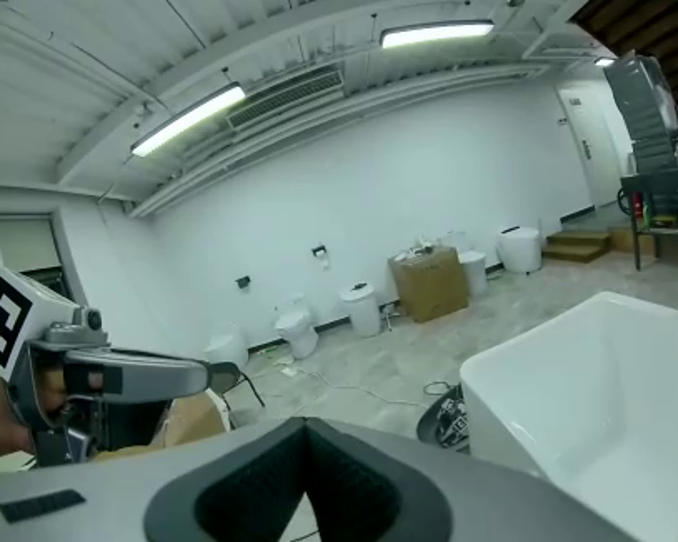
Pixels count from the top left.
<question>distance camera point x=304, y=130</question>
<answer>3.02 m</answer>
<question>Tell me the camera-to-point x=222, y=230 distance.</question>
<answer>3.22 m</answer>
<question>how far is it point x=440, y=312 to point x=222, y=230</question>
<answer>2.92 m</answer>
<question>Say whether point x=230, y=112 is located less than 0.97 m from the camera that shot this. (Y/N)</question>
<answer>N</answer>
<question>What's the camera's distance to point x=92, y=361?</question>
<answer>0.11 m</answer>
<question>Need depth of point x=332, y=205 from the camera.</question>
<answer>3.19 m</answer>
